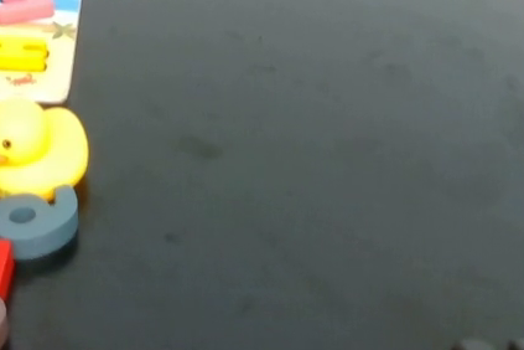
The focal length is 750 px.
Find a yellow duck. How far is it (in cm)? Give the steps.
Pixel: (35, 148)
Endpoints: (29, 192), (36, 103)
Apparent span = √((36 − 29)² + (192 − 103)²) = 89 px
Real span ≈ 3.5 cm
Distance from the camera = focal length × real span / apparent span = 750 × 3.5 / 89 = 29.5 cm
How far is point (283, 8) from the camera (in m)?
0.441
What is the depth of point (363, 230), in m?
0.314
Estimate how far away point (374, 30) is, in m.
0.432
